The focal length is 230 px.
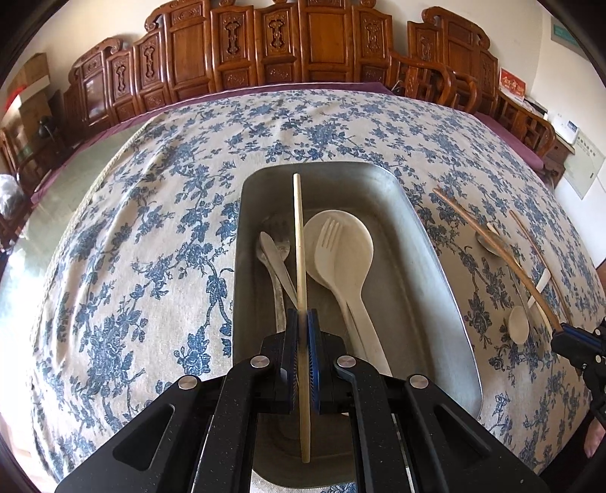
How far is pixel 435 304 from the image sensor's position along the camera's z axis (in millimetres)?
130

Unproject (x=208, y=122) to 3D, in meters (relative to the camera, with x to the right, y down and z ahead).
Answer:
(-0.186, -0.268, 0.377)

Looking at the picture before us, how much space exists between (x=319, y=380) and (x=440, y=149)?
0.407 metres

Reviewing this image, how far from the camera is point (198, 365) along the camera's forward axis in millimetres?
142

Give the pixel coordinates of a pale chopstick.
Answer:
(300, 243)

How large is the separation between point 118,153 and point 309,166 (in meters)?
0.455

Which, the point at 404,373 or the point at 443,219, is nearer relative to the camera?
the point at 404,373

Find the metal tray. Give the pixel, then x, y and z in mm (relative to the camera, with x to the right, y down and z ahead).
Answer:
(428,243), at (81, -10, 134)

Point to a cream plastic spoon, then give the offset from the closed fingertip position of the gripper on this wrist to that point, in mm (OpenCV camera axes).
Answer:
[349, 247], offset (34, -43, 40)

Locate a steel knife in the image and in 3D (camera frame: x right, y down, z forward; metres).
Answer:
[277,262], at (-0.019, 0.003, 0.172)

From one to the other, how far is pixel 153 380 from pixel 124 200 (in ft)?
0.804

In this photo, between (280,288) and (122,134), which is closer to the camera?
(280,288)

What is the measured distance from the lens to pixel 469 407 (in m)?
0.083

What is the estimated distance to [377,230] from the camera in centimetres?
20.5

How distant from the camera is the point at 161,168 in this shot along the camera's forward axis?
285 millimetres

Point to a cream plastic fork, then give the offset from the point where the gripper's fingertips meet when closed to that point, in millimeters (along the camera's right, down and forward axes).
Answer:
[330, 243], offset (20, -46, 39)

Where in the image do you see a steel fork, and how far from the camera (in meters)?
[280,239], 0.196 meters

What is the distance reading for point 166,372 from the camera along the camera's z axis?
0.447ft

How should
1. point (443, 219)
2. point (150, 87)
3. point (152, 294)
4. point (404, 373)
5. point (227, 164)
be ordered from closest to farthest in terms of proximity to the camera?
point (404, 373)
point (152, 294)
point (443, 219)
point (227, 164)
point (150, 87)

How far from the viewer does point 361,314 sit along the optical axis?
0.472ft

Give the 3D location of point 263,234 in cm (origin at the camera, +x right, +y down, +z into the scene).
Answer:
(-3.0, -1.8, 17.9)

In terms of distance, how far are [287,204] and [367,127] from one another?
255 millimetres

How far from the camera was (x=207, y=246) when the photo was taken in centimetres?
20.2
